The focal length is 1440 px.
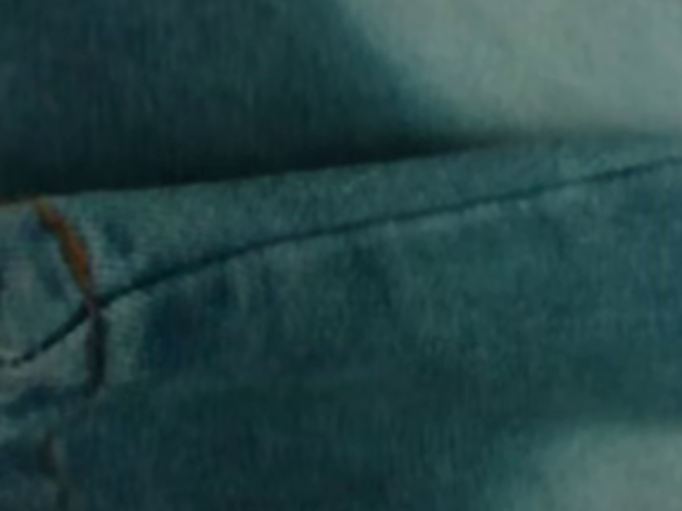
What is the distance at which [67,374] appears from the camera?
0.164 meters

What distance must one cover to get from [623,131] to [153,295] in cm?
13.2

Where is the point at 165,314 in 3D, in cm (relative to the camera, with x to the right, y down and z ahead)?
(-2.0, 0.7, 16.8)

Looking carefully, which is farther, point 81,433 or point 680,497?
point 680,497

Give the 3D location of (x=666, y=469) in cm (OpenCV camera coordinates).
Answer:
(5.5, 3.6, 24.4)

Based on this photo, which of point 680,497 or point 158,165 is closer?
point 158,165

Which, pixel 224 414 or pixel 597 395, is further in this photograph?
pixel 597 395

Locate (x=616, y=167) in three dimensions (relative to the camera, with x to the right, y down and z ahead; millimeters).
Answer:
(42, -14, 223)

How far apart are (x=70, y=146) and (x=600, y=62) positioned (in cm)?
11.9

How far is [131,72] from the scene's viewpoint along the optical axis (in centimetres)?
20.0

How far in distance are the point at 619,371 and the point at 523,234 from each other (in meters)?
0.032

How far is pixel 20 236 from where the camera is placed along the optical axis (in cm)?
15.7

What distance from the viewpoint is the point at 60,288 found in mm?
160

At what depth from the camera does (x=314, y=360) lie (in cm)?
18.5

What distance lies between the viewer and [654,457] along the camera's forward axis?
0.242 meters

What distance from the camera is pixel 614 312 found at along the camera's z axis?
0.704ft

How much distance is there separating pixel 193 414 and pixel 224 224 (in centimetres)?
2.5

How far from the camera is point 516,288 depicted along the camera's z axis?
7.96 inches

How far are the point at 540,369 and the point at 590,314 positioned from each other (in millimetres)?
11

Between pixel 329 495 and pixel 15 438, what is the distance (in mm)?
48

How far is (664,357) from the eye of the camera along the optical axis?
0.739 ft
